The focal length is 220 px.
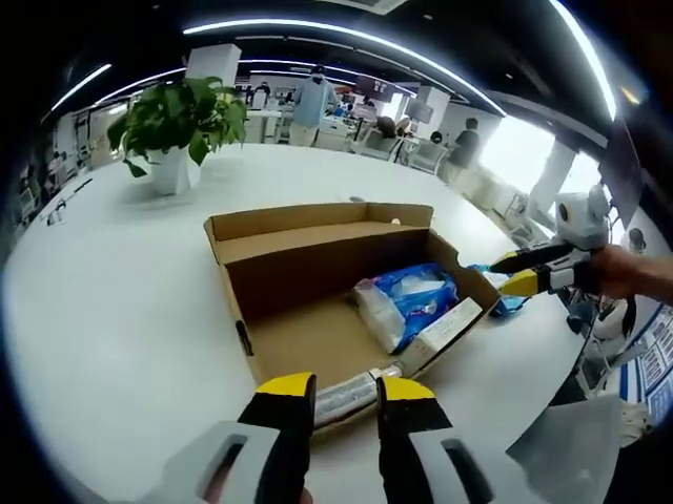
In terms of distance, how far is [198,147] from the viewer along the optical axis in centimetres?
30.5

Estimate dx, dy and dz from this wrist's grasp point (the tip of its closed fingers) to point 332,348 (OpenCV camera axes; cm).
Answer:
(-1.3, 3.3, 11.1)

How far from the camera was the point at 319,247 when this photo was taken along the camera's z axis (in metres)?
0.225

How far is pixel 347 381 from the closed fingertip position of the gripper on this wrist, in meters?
0.078

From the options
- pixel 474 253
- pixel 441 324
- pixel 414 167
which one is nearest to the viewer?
pixel 441 324

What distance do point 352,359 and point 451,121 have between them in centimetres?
572.6

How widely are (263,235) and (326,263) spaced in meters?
0.125

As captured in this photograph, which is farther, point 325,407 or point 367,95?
point 367,95

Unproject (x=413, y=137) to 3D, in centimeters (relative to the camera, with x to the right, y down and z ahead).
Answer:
(99.9, -201.9, 273.8)

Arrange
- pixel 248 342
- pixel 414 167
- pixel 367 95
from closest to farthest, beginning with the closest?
1. pixel 248 342
2. pixel 367 95
3. pixel 414 167

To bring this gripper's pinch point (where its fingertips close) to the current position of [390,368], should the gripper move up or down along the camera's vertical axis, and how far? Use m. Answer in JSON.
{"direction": "down", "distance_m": 0.048}

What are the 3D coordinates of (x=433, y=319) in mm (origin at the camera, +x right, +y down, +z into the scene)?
(103, 55, 243)

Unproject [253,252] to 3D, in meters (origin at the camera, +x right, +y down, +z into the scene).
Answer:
(-0.089, -0.020, 0.200)

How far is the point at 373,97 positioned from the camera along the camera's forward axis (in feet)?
7.367

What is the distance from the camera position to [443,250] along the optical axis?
1.004 feet

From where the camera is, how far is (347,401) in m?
0.170

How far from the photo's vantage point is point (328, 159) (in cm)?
81.0

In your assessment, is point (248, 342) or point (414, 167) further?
point (414, 167)

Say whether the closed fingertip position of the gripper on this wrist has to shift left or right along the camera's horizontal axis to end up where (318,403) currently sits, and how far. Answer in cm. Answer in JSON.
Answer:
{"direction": "left", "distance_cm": 2.1}

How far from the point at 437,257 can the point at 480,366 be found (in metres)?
0.178

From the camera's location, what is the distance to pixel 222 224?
0.938ft

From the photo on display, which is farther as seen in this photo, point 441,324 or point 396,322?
point 396,322

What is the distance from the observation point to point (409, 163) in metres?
2.778

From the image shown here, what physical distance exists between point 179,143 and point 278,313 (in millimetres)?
424

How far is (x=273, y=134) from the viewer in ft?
8.143

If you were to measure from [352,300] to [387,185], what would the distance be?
55.9 cm

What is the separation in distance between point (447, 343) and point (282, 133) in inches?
117.88
